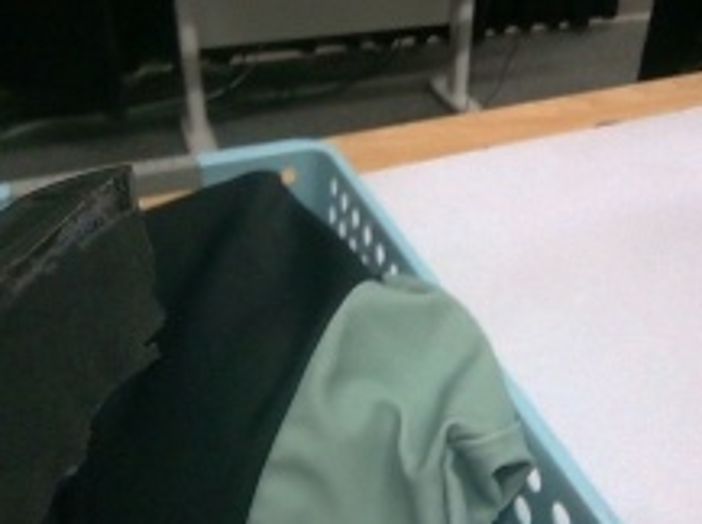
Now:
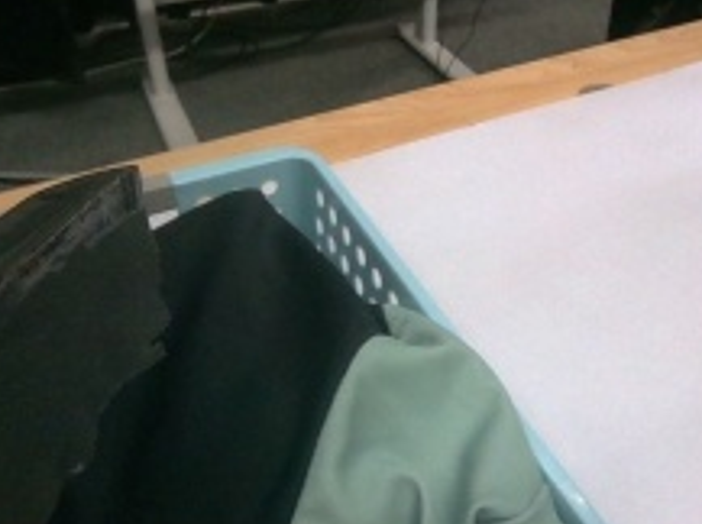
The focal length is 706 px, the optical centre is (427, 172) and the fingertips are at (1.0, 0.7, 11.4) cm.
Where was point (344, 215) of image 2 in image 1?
[355, 199]
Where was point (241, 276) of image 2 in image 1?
[253, 235]
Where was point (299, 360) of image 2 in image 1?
[299, 301]
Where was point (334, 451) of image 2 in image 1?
[324, 371]
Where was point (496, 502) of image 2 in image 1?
[467, 421]
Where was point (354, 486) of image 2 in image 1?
[339, 404]
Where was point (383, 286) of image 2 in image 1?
[385, 259]
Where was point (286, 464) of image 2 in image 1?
[279, 381]
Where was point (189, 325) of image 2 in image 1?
[201, 274]
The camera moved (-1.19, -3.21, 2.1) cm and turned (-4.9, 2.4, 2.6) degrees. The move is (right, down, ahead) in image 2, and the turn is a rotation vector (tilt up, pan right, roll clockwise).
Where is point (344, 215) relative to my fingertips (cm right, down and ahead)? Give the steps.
Match in image 1: (355, 199)
Lens distortion: small
With the camera's turn undone = (355, 199) rotated by (4.9, -2.4, -2.6) degrees = (325, 143)
Disparity in y = 143 − 215 = -72 px
Pixels from centre = 143 − 172 = -29 px
Depth = (focal length × move down − pixels from centre × move ahead) / disparity = (706 × (-3.21) − (-29) × 2.1) / (-72) = (-2266.26 − (-60.9)) / (-72) = -2205.36 / (-72) = 30.6 cm
Right of the camera = (x − centre x) × depth / focal length = (344 − 427) × 30.6 / 706 = -3.6 cm
Down from the camera = (y − centre y) × depth / focal length = (215 − 172) × 30.6 / 706 = 1.9 cm
Offset = (right, down, depth) − fingertips = (-3.6, 1.9, 30.6) − (1.0, 0.7, 11.4) = (-4.6, 1.2, 19.2) cm
Would the fingertips close on that exact spot? no
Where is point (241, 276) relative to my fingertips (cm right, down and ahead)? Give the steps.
Match in image 1: (253, 235)
Lens distortion: small
With the camera's turn undone = (253, 235) rotated by (4.9, -2.4, -2.6) degrees = (224, 183)
Disparity in y = 183 − 276 = -93 px
Pixels from centre = 183 − 172 = 11 px
Depth = (focal length × move down − pixels from centre × move ahead) / disparity = (706 × (-3.21) − 11 × 2.1) / (-93) = (-2266.26 − 23.1) / (-93) = -2289.36 / (-93) = 24.6 cm
Right of the camera = (x − centre x) × depth / focal length = (241 − 427) × 24.6 / 706 = -6.5 cm
Down from the camera = (y − centre y) × depth / focal length = (276 − 172) × 24.6 / 706 = 3.6 cm
Offset = (right, down, depth) − fingertips = (-6.5, 3.6, 24.6) − (1.0, 0.7, 11.4) = (-7.5, 2.9, 13.2) cm
Would the fingertips close on that exact spot? no
